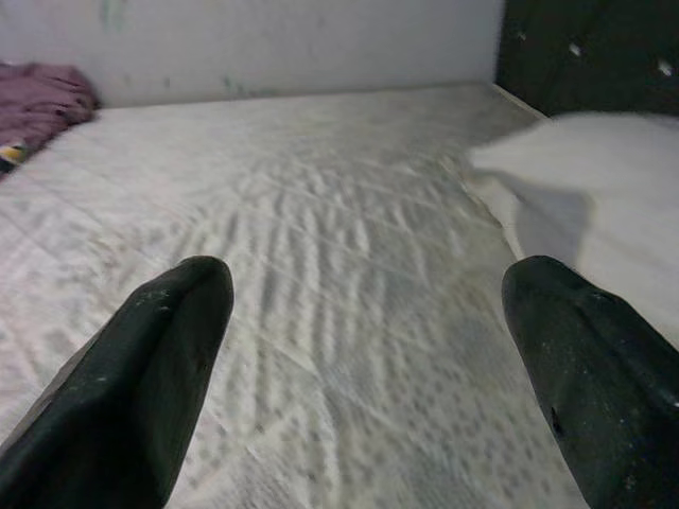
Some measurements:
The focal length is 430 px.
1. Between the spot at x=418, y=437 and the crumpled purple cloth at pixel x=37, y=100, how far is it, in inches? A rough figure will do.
52
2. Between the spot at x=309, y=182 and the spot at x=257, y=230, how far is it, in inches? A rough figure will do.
7
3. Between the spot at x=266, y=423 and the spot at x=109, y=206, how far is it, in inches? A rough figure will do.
23
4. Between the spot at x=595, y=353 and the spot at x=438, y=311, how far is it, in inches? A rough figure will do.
18
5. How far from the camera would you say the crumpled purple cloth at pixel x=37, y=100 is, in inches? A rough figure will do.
45
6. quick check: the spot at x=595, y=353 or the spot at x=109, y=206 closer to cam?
spot at x=595, y=353
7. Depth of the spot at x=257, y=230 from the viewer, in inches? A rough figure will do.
27
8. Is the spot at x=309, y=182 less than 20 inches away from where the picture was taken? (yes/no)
No.
